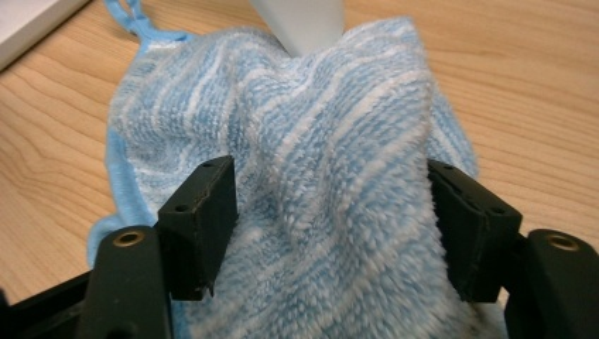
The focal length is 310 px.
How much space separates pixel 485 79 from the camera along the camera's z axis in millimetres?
148

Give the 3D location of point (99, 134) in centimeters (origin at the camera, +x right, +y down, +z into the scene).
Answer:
(-10.1, -1.8, 15.5)

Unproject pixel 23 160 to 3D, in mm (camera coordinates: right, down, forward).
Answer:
(-137, -4, 152)

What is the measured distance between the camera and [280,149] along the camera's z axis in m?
0.087

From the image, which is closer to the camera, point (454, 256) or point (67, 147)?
point (454, 256)

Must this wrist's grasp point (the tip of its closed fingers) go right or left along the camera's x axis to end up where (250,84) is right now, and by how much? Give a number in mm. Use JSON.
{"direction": "left", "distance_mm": 24}

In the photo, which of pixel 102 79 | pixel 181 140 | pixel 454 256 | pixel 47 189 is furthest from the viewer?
pixel 102 79

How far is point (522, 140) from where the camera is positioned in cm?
13.0

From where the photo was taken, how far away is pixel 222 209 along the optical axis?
0.085 meters

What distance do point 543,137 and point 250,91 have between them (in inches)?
4.90

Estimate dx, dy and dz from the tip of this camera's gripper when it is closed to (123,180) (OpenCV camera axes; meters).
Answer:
(-0.079, -0.002, 0.010)

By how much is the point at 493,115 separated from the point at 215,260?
0.134m

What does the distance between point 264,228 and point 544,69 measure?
155 millimetres

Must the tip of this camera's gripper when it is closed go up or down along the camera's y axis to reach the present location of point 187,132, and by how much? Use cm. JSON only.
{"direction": "up", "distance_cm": 2.0}

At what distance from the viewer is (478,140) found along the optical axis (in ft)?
0.435

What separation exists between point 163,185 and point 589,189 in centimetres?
16.4

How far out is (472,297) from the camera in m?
0.070

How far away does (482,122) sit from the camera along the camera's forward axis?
13.7cm

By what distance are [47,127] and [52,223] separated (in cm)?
6.0

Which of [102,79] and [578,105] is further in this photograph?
[102,79]

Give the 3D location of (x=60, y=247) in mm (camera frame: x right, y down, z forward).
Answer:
(-100, 33, 127)

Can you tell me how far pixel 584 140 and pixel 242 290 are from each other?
14.9 centimetres

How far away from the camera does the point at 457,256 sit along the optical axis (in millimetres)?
73

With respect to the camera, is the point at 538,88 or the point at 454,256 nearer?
the point at 454,256

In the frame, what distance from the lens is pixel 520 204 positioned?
0.117 m

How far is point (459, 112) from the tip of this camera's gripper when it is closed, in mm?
78

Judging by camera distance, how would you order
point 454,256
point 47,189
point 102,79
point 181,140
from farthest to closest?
point 102,79, point 47,189, point 181,140, point 454,256
